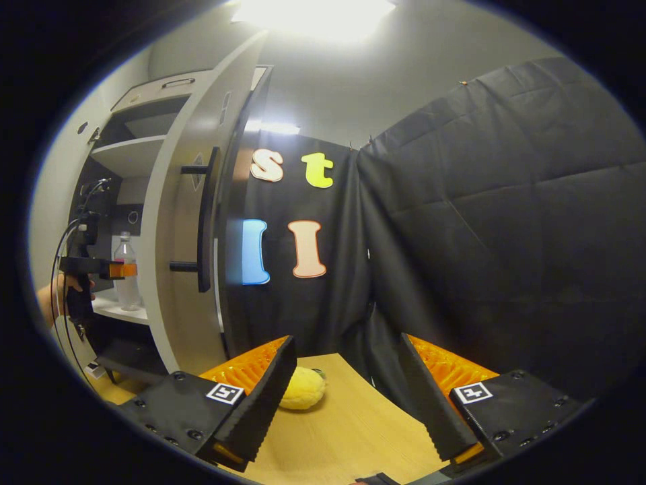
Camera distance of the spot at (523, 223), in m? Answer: I'd say 0.39 metres.
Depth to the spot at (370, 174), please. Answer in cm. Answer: 109 centimetres.
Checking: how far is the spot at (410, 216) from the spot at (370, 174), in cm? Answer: Just about 42 centimetres.
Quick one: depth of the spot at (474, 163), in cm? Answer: Its depth is about 54 centimetres.
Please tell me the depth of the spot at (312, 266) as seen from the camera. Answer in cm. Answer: Somewhere near 99 centimetres.
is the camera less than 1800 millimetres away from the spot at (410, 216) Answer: Yes.
